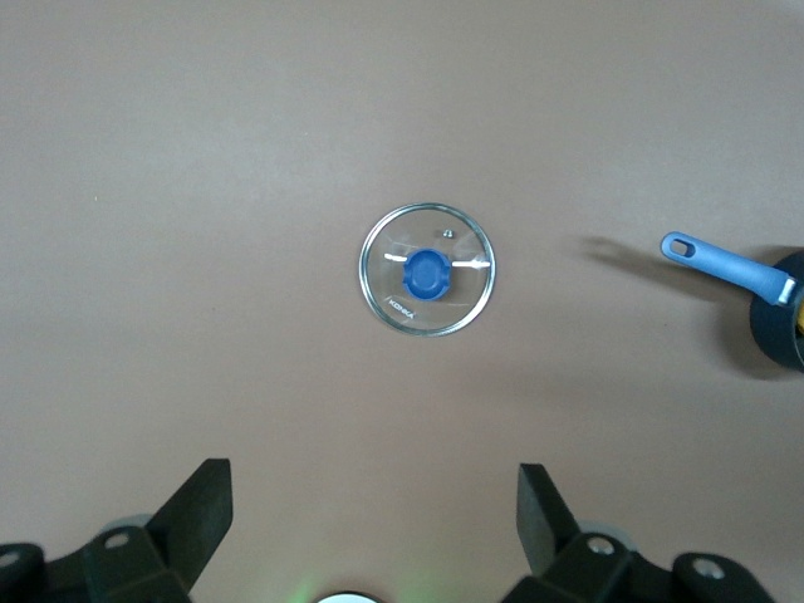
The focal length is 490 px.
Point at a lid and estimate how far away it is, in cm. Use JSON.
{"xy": [429, 256], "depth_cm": 57.5}
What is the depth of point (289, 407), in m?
0.665
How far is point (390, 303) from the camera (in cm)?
63.9
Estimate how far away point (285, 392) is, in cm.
66.2
